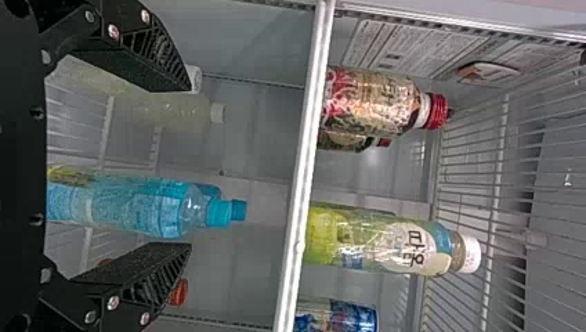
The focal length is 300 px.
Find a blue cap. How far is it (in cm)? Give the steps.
Position in the image: (219, 216)
Endpoints: (219, 199), (219, 226)
Size in the image = 226 - 199 = 27 px
Actual size ≈ 2.8 cm
Depth = focal length × actual size / size in the image = 300 × 2.8 / 27 = 31.1 cm
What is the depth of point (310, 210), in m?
0.293
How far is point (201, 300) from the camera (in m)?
0.594
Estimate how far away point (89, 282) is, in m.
0.118
